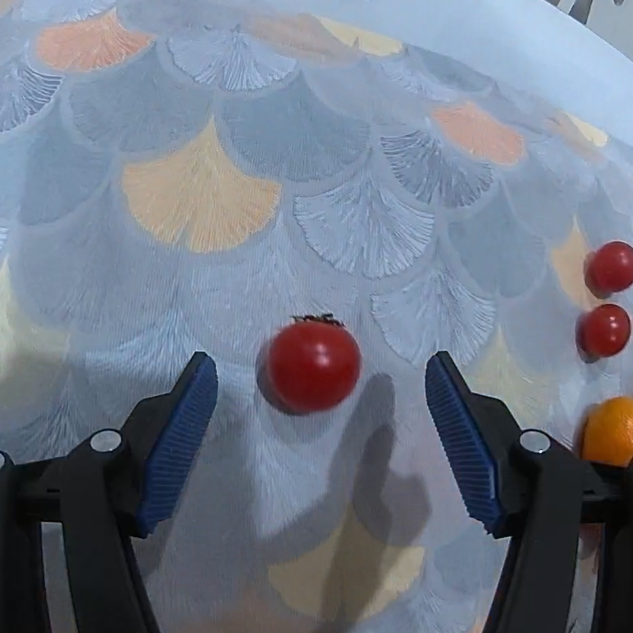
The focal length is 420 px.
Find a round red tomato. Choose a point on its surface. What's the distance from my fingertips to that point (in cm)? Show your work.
Where the fingertips would meet: pixel (319, 365), depth: about 13.1 cm
Round red tomato: pixel (314, 360), depth: about 11.7 cm
Forward = object depth - fingertip depth = 11.7 - 13.1 = -1.4 cm
Right of the fingertips: about -0.1 cm
Down from the fingertips: about -0.5 cm
Straight-line distance = sqrt(forward^2 + right^2 + down^2) = sqrt((-1.4)^2 + (-0.1)^2 + (-0.5)^2) = 1.5 cm
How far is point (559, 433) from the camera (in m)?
0.159
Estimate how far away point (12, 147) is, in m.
0.126
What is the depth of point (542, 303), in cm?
17.6
